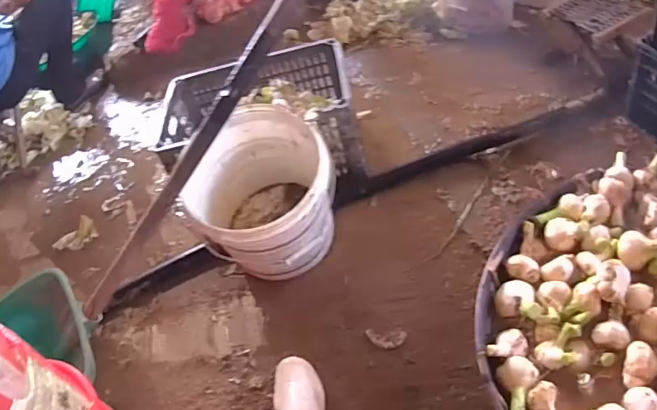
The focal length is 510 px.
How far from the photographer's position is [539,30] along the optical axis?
5.099 feet

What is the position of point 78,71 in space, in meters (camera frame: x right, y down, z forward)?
(-1.015, -0.534, 1.862)

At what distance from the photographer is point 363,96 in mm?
1457

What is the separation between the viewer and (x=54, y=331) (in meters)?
1.05

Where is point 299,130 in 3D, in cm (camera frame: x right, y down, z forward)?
(-5.6, -14.5, 98.6)

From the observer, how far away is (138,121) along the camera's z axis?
1662mm

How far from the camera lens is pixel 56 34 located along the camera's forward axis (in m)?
1.70

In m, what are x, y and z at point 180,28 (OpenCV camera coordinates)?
(-0.523, -0.624, 1.688)

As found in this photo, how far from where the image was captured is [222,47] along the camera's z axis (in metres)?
1.76

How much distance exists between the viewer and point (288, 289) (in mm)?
1058

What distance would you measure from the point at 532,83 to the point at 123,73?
4.785ft

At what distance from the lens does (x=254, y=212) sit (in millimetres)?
1146

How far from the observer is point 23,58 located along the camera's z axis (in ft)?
4.80
